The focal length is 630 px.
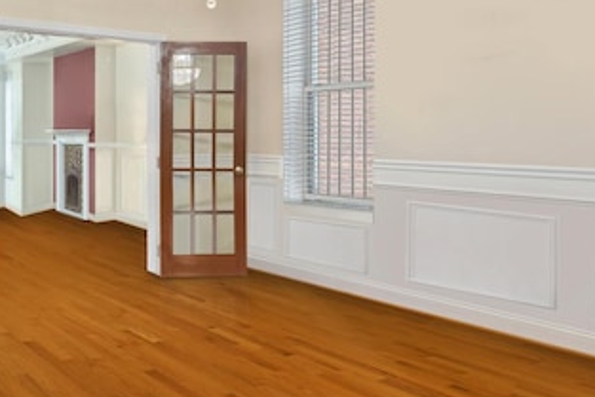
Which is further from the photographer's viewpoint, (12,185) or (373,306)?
(12,185)

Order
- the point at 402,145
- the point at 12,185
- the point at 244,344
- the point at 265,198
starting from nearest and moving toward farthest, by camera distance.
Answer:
1. the point at 244,344
2. the point at 402,145
3. the point at 265,198
4. the point at 12,185

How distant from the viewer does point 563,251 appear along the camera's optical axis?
3880 millimetres

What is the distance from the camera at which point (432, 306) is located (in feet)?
14.6

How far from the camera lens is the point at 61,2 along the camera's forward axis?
15.1ft

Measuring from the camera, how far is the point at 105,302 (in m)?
4.33

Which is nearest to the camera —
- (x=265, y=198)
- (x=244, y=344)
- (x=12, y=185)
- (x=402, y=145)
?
(x=244, y=344)

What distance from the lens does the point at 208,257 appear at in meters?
5.32

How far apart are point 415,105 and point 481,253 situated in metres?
1.06

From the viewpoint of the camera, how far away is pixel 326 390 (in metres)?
3.04

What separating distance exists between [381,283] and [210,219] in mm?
1536

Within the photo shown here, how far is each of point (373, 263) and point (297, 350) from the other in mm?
1356

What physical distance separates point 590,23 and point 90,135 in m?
6.51

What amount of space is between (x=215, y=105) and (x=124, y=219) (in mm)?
3664

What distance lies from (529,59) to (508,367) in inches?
68.4

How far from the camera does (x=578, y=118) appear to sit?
379 centimetres

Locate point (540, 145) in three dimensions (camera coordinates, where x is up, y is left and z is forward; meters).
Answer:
(0.32, -1.35, 3.95)

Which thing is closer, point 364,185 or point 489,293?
point 489,293

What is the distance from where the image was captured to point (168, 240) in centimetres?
522

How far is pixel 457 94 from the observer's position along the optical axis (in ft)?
14.1

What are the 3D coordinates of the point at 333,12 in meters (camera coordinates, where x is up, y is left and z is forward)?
(1.47, -0.27, 5.03)

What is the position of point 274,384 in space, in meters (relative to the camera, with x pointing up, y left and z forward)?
(-0.86, 0.12, 3.05)

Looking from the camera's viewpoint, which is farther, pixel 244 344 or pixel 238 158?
pixel 238 158
